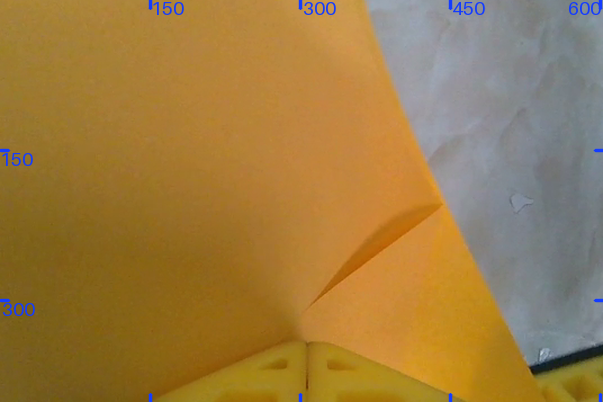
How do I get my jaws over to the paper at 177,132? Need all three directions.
You'd move 2.2 centimeters left, 5.0 centimeters up and 0.1 centimeters forward.

